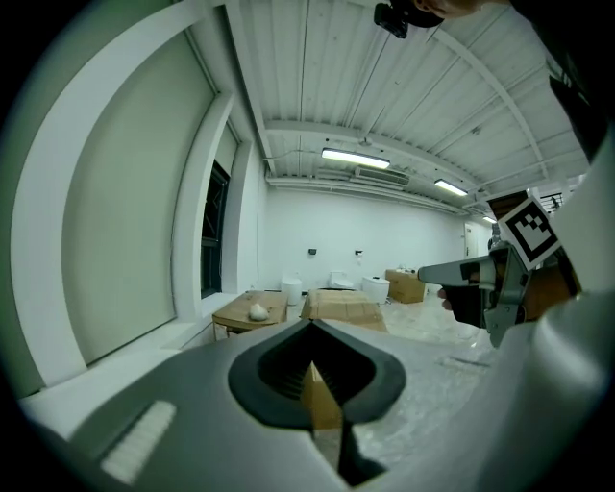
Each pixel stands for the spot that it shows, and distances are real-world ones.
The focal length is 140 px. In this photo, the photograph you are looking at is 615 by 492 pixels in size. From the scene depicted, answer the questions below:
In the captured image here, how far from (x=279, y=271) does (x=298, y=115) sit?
2.83 meters

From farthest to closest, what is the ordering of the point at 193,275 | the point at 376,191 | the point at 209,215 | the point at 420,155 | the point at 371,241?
the point at 371,241
the point at 376,191
the point at 420,155
the point at 209,215
the point at 193,275

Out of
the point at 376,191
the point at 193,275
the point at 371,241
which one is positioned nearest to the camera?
the point at 193,275

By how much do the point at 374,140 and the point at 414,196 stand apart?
2.08m

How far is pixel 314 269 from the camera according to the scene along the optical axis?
125.29 inches

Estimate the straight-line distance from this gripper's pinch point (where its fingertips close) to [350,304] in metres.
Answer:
1.00

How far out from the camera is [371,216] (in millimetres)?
3327

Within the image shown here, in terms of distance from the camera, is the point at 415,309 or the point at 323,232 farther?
the point at 323,232

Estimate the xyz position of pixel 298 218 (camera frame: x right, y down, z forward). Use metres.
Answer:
(-0.223, -0.648, 3.203)

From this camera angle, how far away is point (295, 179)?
283.6cm

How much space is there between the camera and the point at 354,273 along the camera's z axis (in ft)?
10.62

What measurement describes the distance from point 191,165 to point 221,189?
805mm

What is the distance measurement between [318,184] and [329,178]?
295 millimetres

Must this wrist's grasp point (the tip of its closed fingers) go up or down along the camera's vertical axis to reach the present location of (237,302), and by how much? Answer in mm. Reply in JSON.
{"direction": "down", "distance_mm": 410}

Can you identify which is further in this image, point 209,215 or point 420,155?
point 420,155

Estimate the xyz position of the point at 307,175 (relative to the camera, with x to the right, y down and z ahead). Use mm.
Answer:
(-31, -1705, 3219)

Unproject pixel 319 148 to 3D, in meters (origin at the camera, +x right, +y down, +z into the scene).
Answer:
(0.197, -1.752, 2.273)

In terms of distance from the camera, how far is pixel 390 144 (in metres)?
1.77

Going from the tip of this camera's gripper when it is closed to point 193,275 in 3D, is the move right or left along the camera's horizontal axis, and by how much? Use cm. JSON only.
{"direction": "left", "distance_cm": 82.6}

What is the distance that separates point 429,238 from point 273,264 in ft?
13.86

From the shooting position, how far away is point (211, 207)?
1.62 metres

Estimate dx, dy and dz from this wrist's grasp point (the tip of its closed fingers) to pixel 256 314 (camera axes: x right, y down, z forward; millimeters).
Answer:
(-352, 390, 768)

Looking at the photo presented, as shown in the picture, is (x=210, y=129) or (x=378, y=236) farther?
(x=378, y=236)

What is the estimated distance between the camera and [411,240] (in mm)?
3374

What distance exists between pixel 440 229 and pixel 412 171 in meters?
2.26

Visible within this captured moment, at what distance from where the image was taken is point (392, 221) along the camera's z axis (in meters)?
3.36

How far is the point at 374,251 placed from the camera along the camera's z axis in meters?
3.29
